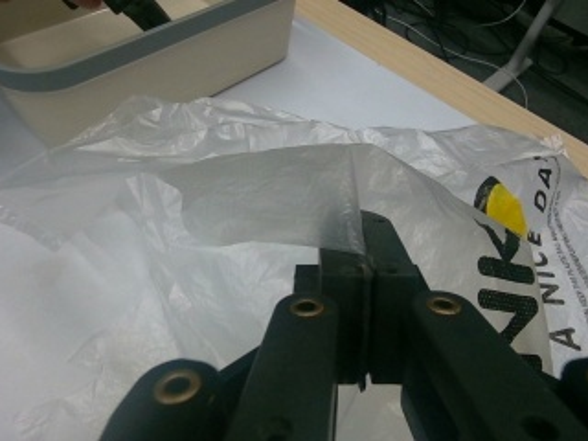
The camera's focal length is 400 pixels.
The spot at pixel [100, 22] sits 415mm from the camera.
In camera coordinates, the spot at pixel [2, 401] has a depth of 223mm.
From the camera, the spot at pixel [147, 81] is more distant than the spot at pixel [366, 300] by 219mm.
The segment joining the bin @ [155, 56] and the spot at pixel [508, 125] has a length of 350mm.
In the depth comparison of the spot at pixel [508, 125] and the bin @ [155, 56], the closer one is the bin @ [155, 56].
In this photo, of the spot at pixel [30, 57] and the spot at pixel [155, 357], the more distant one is the spot at pixel [30, 57].
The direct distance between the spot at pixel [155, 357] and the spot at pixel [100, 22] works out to 352mm.
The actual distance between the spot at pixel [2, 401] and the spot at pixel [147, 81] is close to 220mm.
